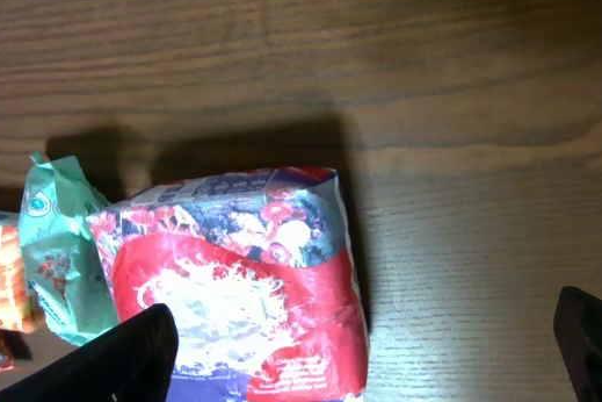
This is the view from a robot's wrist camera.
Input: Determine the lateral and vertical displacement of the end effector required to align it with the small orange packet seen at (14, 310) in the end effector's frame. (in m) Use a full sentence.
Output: To line the gripper up with the small orange packet seen at (14, 310) in its own frame, it should move 0.218 m left and 0.097 m down.
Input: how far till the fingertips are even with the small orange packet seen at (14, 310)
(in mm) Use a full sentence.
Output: Projected onto the approach axis, the distance from the fingertips to the small orange packet seen at (14, 310) comes to 112 mm.
